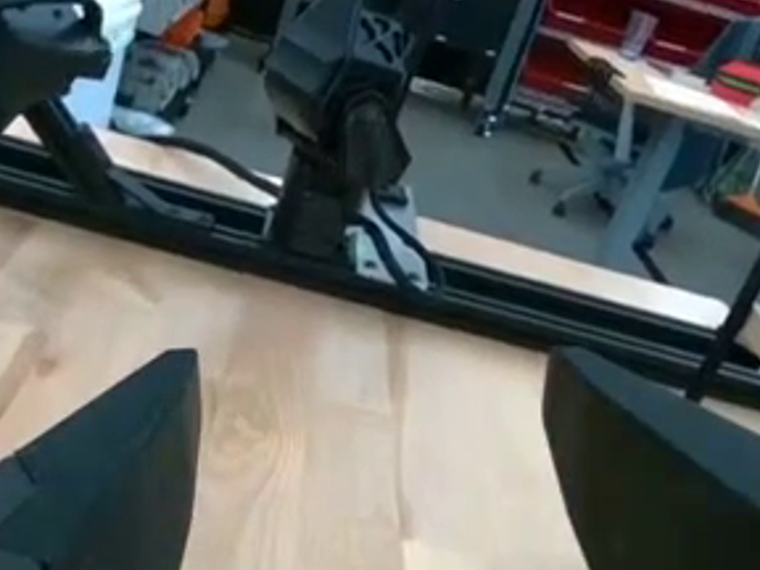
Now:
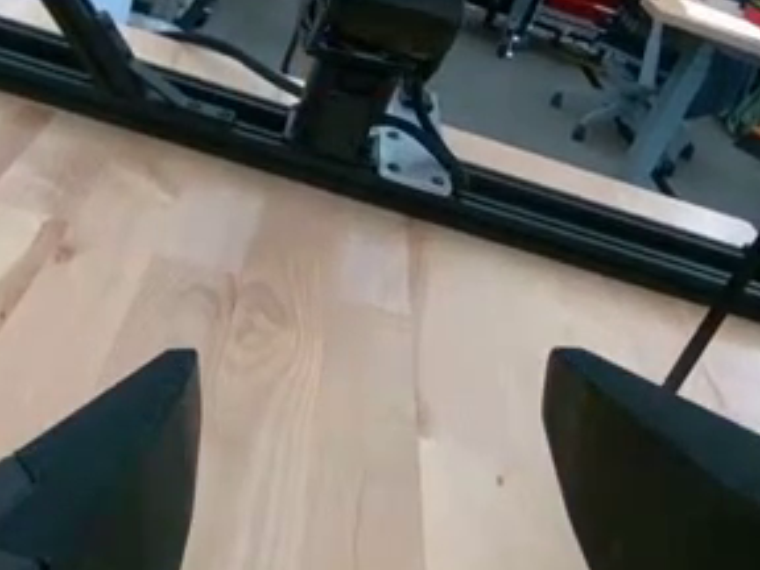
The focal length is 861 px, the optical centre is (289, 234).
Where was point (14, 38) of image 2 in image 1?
out of view
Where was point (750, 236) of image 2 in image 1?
[722, 317]
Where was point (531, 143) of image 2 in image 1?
[508, 229]
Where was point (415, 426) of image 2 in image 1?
[398, 528]
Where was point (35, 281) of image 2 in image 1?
[18, 395]
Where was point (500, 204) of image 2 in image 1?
[476, 296]
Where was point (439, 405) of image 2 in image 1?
[421, 505]
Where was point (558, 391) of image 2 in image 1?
on the gripper
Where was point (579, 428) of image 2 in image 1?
on the gripper
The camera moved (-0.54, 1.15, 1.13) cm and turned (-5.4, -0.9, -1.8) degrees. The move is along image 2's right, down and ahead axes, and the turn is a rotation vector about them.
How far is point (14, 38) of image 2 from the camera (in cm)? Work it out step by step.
Same point in image 1: out of view, so can't triangulate
Depth: about 57.8 cm
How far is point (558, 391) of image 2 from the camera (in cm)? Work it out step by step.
Same point in image 1: it moves with the camera, so can't triangulate
Depth: about 10.3 cm
